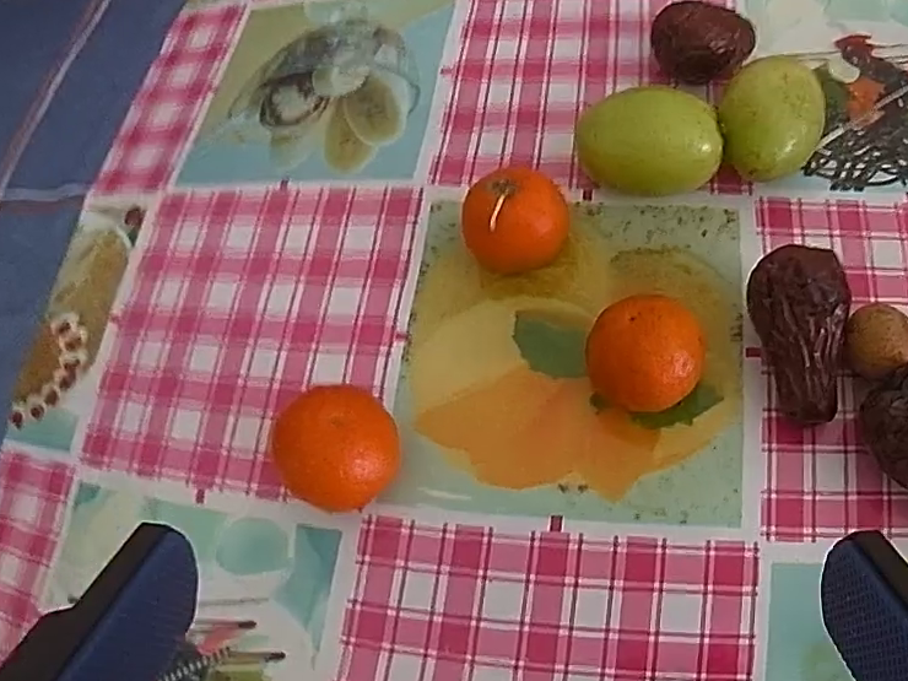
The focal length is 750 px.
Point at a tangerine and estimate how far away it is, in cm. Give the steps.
Location: (336, 444)
Edges: (291, 402), (380, 491)
Apparent span = √((380 - 291)² + (491 - 402)²) = 126 px
Actual span ≈ 3.8 cm
Distance = focal length × actual span / apparent span = 750 × 3.8 / 126 = 22.6 cm
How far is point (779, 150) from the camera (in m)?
0.24
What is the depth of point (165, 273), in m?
0.29
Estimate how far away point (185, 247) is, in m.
0.30
